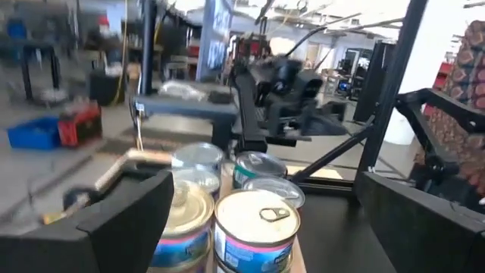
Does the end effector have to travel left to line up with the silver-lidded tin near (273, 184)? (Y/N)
N
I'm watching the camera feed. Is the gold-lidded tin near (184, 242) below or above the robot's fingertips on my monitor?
Below
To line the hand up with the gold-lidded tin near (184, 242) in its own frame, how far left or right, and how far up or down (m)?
Left 0.065 metres, then down 0.108 metres
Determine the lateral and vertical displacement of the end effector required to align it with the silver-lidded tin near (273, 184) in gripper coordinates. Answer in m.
Right 0.030 metres, then down 0.124 metres
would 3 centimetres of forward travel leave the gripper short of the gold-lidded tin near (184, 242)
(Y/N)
Y
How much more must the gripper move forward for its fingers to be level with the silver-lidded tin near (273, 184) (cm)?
20.8 centimetres
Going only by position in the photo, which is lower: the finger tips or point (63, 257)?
Point (63, 257)
